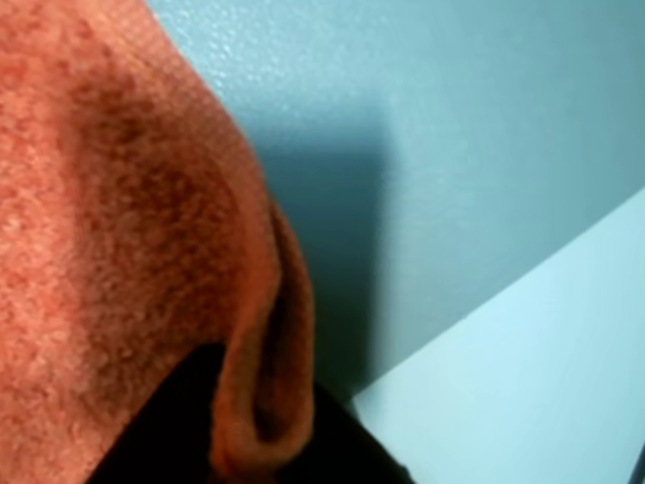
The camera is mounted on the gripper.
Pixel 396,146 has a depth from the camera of 132 mm.
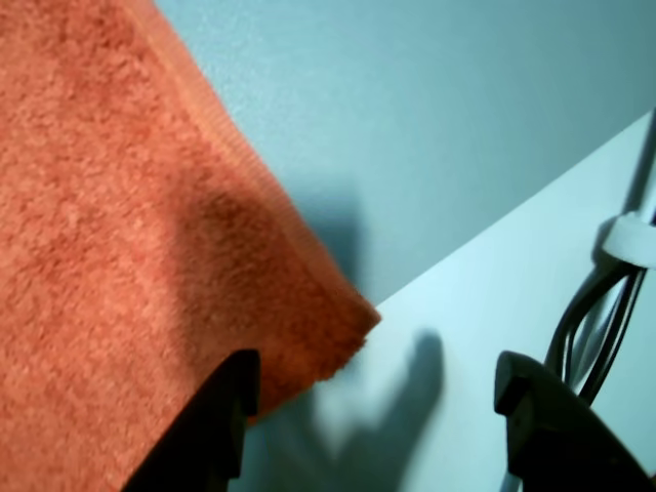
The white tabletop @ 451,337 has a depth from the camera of 176 mm.
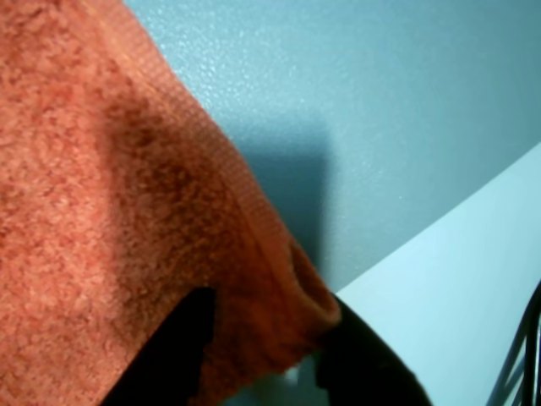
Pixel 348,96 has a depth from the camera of 133 mm.
